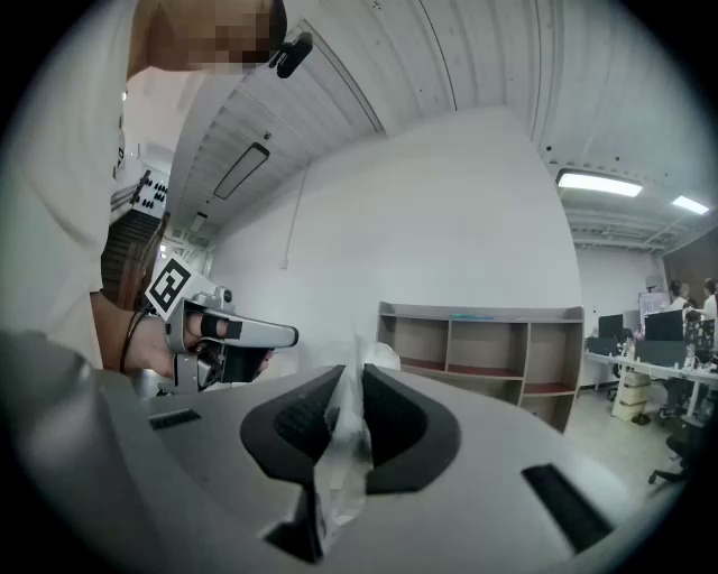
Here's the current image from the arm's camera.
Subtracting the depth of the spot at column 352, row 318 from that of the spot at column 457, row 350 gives -30.1 cm.
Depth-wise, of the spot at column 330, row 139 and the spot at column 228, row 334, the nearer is the spot at column 228, row 334.
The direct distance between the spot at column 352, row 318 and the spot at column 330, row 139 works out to 174.5 cm.
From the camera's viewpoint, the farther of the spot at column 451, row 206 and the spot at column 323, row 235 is the spot at column 323, row 235.
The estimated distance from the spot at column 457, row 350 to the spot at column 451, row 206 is 74.5 cm.
